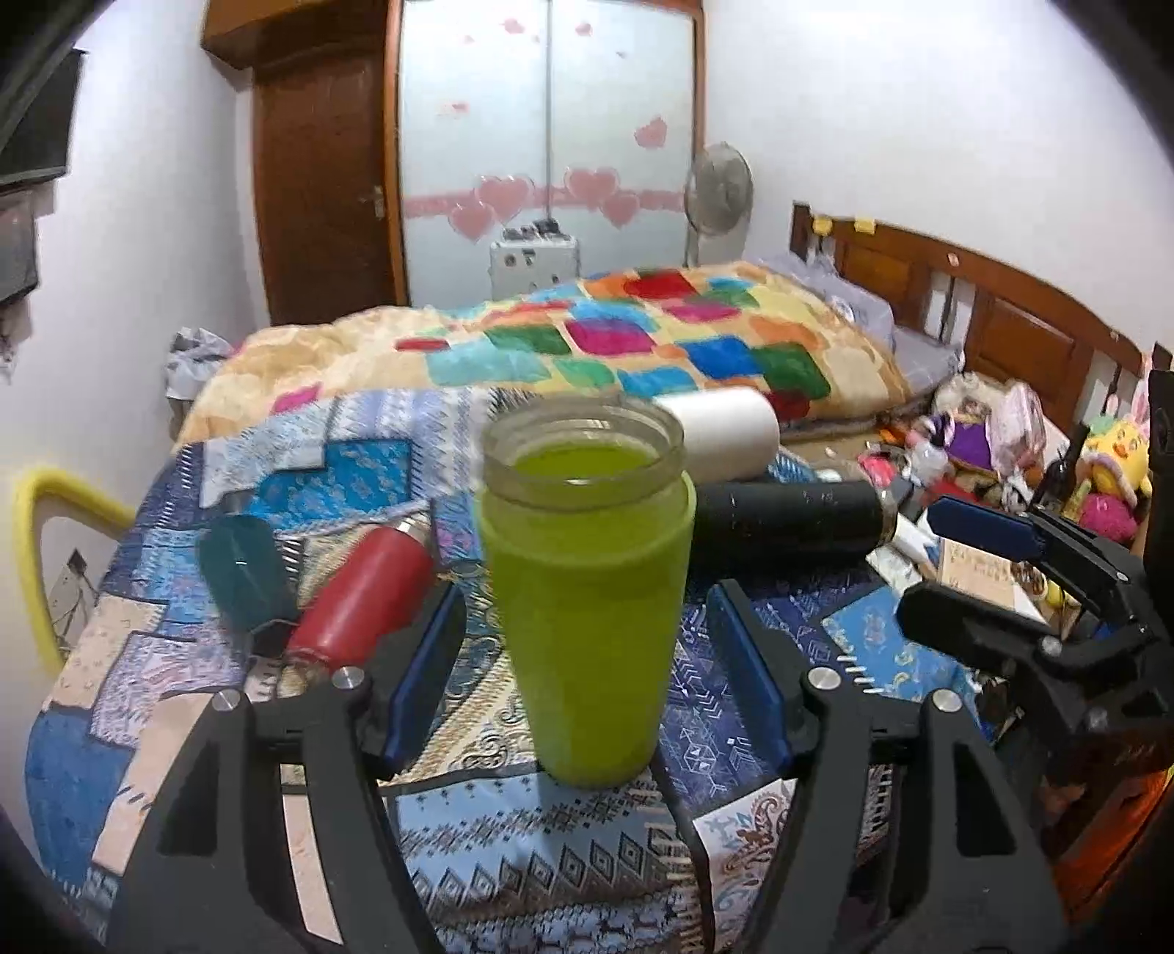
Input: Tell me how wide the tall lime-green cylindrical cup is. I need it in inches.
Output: approximately 2.2 inches
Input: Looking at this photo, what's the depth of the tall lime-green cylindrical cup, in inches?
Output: approximately 4.5 inches
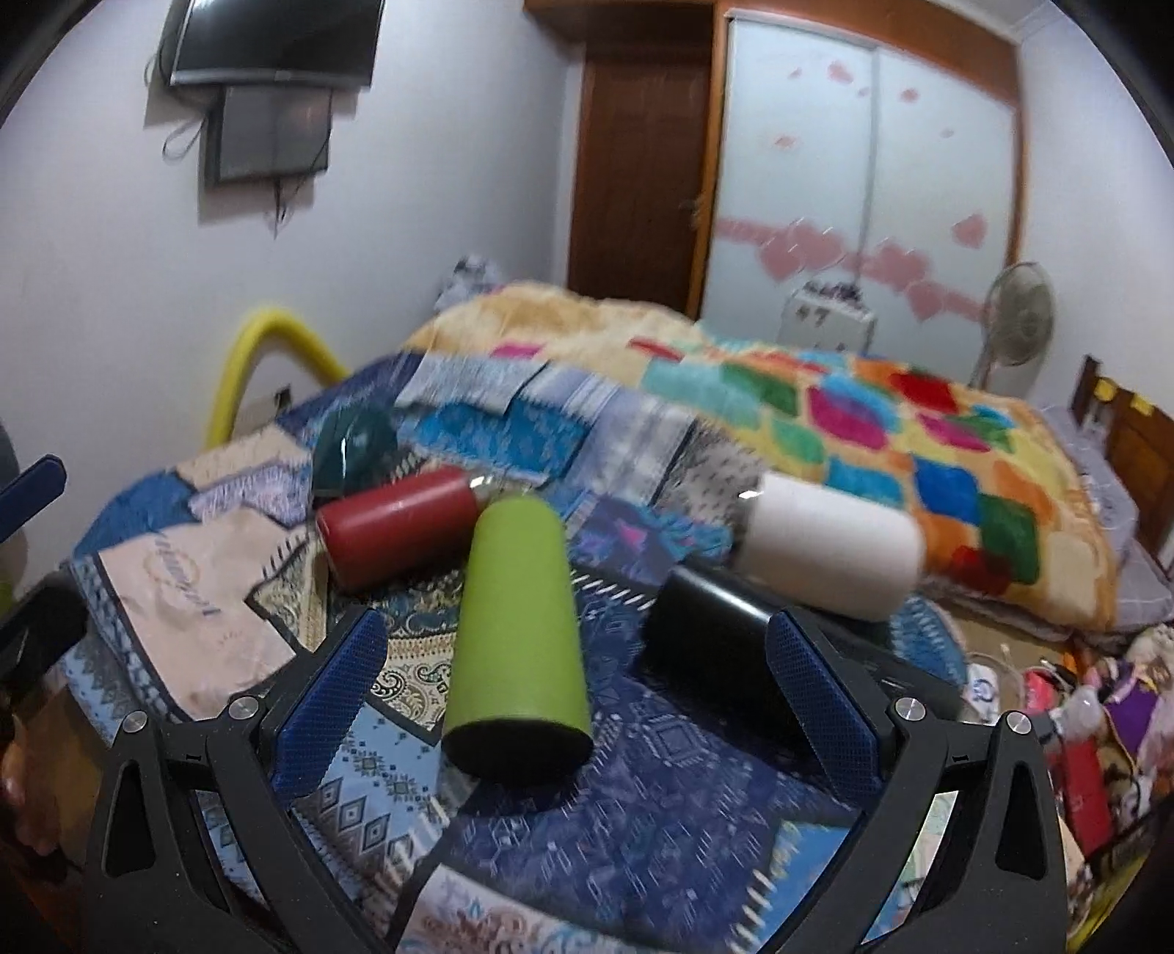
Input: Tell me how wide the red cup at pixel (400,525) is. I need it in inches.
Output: approximately 2.5 inches
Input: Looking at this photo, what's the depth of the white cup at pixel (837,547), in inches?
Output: approximately 9.8 inches
